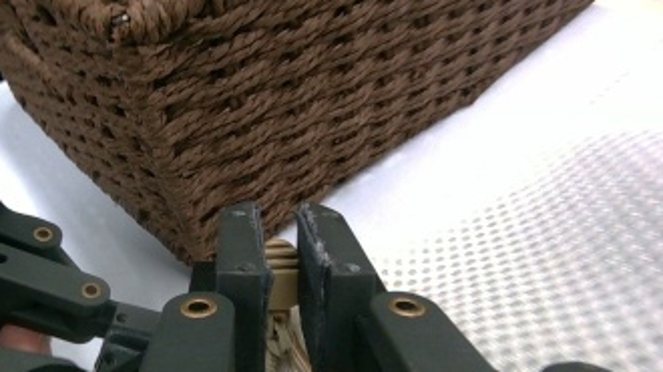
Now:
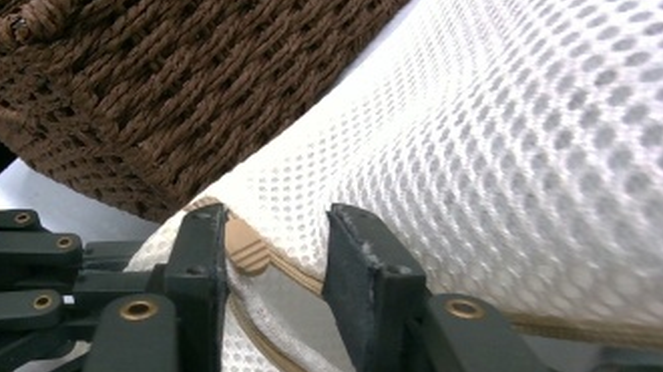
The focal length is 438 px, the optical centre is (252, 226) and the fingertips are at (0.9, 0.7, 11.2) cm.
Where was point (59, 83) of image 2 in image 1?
[135, 94]
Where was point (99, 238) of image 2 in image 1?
[85, 227]
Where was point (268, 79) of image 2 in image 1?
[327, 143]
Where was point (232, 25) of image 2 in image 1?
[320, 82]
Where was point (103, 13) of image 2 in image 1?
[211, 35]
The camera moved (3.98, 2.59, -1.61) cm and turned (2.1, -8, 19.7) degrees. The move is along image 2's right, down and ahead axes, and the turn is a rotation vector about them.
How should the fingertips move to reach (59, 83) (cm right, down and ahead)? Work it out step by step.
In image 1: (135, 94)
Lens distortion: small
With the camera's turn undone = (135, 94) rotated by (-2.1, 8, -19.7) degrees = (165, 150)
Shift in x = 165 - 59 = 106 px
Pixels from centre = 165 - 252 = -87 px
Depth = (focal length · move right - pixels from centre · move ahead) / shift = (438 · 3.98 - (-87) · (-1.61)) / 106 = (1743.24 - 140.07) / 106 = 1603.17 / 106 = 15.1 cm
Right of the camera = (x - centre x) · depth / focal length = (59 - 252) · 15.1 / 438 = -6.7 cm
Down from the camera = (y - centre y) · depth / focal length = (83 - 226) · 15.1 / 438 = -4.9 cm
From the fingertips = (right, down, depth) - fingertips = (-6.7, -4.9, 15.1) - (0.9, 0.7, 11.2) = (-7.6, -5.6, 3.9) cm
Between the fingers? no
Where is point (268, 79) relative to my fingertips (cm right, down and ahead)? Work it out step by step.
In image 1: (327, 143)
Lens distortion: small
With the camera's turn undone = (327, 143) rotated by (-2.1, 8, -19.7) degrees = (359, 126)
Shift in x = 359 - 268 = 91 px
Pixels from centre = 359 - 252 = 107 px
Depth = (focal length · move right - pixels from centre · move ahead) / shift = (438 · 3.98 - 107 · (-1.61)) / 91 = (1743.24 - (-172.27)) / 91 = 1915.51 / 91 = 21.0 cm
Right of the camera = (x - centre x) · depth / focal length = (268 - 252) · 21.0 / 438 = 0.8 cm
Down from the camera = (y - centre y) · depth / focal length = (79 - 226) · 21.0 / 438 = -7.0 cm
From the fingertips = (right, down, depth) - fingertips = (0.8, -7.0, 21.0) - (0.9, 0.7, 11.2) = (-0.1, -7.7, 9.8) cm
Between the fingers? no
